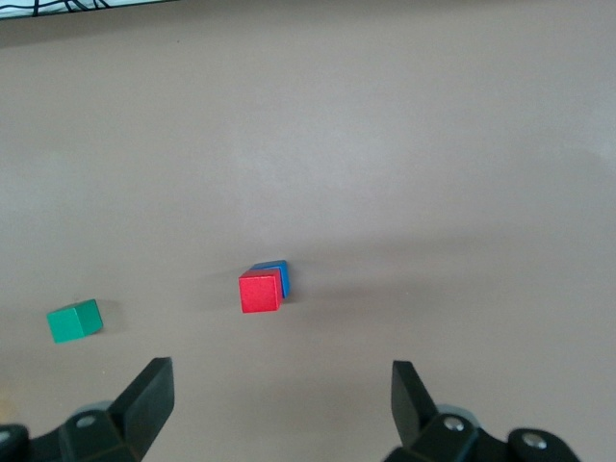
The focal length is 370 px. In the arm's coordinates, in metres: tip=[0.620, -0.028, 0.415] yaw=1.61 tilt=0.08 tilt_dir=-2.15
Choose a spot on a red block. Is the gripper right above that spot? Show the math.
Red block: pixel (260, 284)
Where the gripper would land: (318, 251)
Offset right in the picture ≈ -0.072 m
Offset up in the picture ≈ -0.029 m
Picture right, in the arm's axes = (cos(yaw), sin(yaw)) = (cos(1.61), sin(1.61)) = (-0.039, 0.999)
Picture up, in the arm's axes = (-sin(yaw), cos(yaw)) = (-0.999, -0.039)
Move = offset right × picture right + offset up × picture up = -0.072 × (-0.039, 0.999) + (-0.029) × (-0.999, -0.039) = (0.032, -0.071) m
Goal = tip + move = (0.620, -0.028) + (0.032, -0.071) = (0.652, -0.099) m
Distance to move = √(0.032² + (-0.071)²) = 0.078 m
Lined up (within 0.02 m)? 0.078 ≥ 0.02, so no
